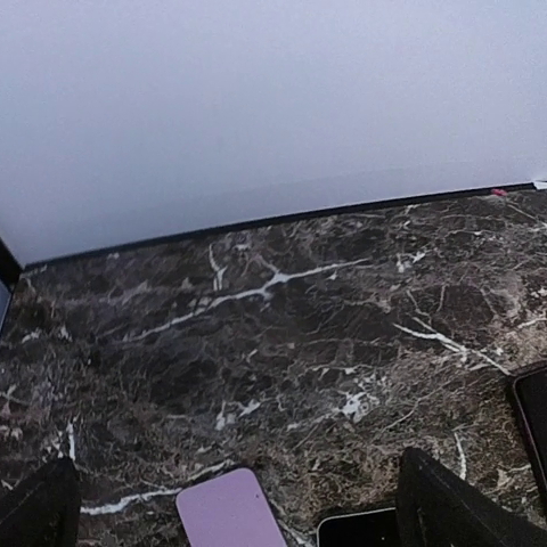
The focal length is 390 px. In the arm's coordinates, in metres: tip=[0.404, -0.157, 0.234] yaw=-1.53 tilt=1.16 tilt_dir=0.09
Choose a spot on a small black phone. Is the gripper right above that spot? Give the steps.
Small black phone: at (365, 530)
Where the gripper would land: (274, 535)
Error right in the image ≈ 0.069 m
Error up in the image ≈ -0.005 m
Image right, in the arm's axes = (cos(yaw), sin(yaw)) = (cos(-1.53), sin(-1.53)) = (0.041, -0.999)
Image up, in the arm's axes = (-sin(yaw), cos(yaw)) = (0.999, 0.041)
Move = error right · image right + error up · image up = 0.069 · (0.041, -0.999) + (-0.005) · (0.999, 0.041) = (-0.002, -0.069) m
Target = tip + move = (0.404, -0.157) + (-0.002, -0.069) = (0.402, -0.226) m
Distance to move = √((-0.002)² + (-0.069)²) = 0.069 m
Lined up (within 0.02 m)? 0.069 ≥ 0.02, so no
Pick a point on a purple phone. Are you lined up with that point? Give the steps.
Purple phone: at (226, 513)
Where the gripper would land: (274, 535)
Error right in the image ≈ -0.037 m
Error up in the image ≈ 0.020 m
Image right, in the arm's axes = (cos(yaw), sin(yaw)) = (cos(-1.53), sin(-1.53)) = (0.041, -0.999)
Image up, in the arm's axes = (-sin(yaw), cos(yaw)) = (0.999, 0.041)
Move = error right · image right + error up · image up = -0.037 · (0.041, -0.999) + 0.020 · (0.999, 0.041) = (0.018, 0.038) m
Target = tip + move = (0.404, -0.157) + (0.018, 0.038) = (0.422, -0.119) m
Distance to move = √(0.018² + 0.038²) = 0.042 m
Lined up (within 0.02 m)? 0.042 ≥ 0.02, so no
